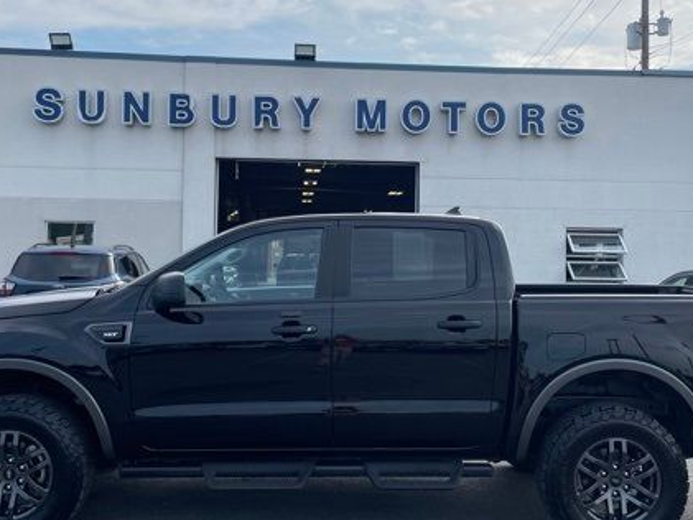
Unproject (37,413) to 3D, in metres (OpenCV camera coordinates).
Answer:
(-1.81, 0.90, 5.15)

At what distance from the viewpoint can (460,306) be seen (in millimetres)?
5270

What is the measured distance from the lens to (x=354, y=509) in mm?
5996

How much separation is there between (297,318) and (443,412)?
1.04 meters

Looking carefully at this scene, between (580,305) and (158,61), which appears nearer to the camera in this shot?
(580,305)

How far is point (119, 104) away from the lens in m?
18.3

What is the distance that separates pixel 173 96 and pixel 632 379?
14526 mm

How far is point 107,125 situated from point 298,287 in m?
14.1

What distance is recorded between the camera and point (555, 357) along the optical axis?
17.0 feet

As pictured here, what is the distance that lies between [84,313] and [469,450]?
2469 millimetres

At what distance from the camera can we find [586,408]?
5.27 metres

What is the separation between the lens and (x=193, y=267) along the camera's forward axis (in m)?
5.38

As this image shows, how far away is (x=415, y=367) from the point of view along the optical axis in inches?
204

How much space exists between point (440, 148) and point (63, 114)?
7.99 metres

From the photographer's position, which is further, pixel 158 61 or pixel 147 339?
pixel 158 61

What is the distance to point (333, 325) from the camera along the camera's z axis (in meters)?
5.20

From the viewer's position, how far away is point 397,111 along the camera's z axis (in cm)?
1866

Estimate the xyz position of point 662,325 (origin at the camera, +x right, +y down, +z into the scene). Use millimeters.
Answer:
(1910, 392, 5230)

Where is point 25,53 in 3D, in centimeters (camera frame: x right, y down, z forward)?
(-675, -435, 1825)

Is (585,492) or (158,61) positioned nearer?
(585,492)

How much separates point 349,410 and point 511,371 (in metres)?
1.00
